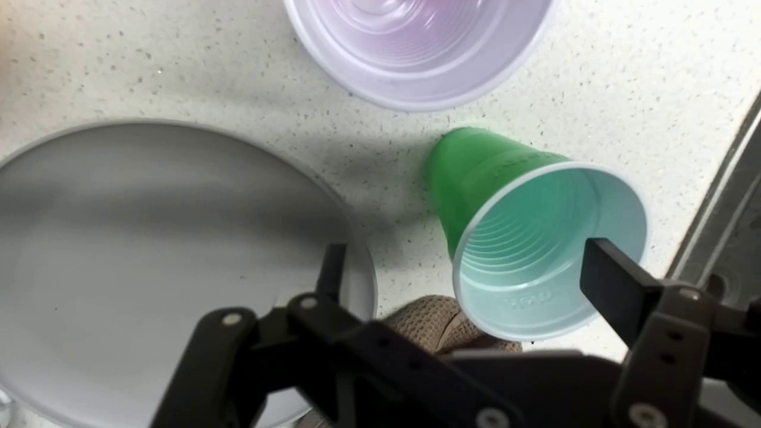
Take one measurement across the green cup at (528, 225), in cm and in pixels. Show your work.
True span ≈ 8.8 cm
Endpoints: (495, 336), (551, 153)
Apparent span = √((551 − 495)² + (336 − 153)²) = 191 px
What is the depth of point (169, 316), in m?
0.305
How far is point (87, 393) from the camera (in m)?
0.320
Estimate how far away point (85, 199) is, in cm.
26.1
